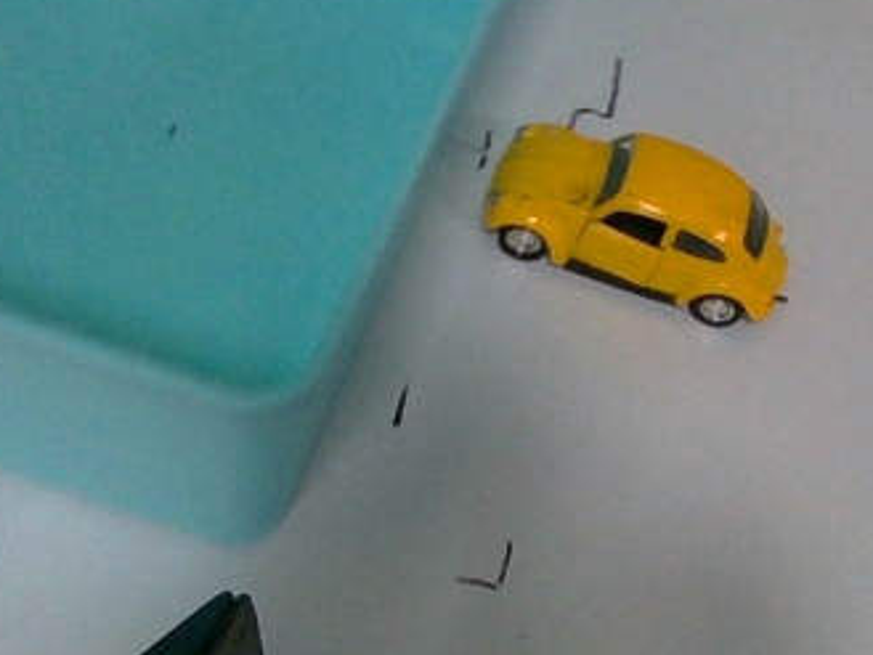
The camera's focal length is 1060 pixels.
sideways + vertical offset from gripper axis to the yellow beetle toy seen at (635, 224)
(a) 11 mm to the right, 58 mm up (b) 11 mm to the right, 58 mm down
(b) 11 mm to the right, 58 mm down
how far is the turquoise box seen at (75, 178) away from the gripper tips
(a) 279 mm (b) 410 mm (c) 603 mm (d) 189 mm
(a) 279 mm
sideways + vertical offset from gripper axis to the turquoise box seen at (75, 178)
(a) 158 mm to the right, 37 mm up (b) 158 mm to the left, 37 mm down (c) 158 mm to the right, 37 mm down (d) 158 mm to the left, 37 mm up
(b) 158 mm to the left, 37 mm down
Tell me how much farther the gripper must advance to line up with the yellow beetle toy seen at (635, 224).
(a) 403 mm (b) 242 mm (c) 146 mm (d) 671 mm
(b) 242 mm
